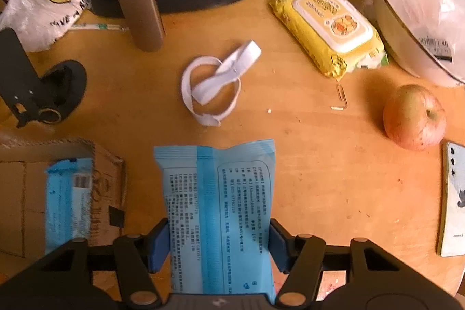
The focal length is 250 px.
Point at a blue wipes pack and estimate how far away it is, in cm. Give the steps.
Location: (217, 194)
Endpoints: (168, 220), (269, 220)
Apparent span = 269 - 168 = 101 px
Real span ≈ 4.9 cm
Distance = focal length · real span / apparent span = 250 · 4.9 / 101 = 12.1 cm
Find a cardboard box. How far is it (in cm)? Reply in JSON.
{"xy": [1, 183], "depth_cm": 25.7}
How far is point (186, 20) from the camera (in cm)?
28.8
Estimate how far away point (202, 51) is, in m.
0.279
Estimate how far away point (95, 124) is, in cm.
26.9
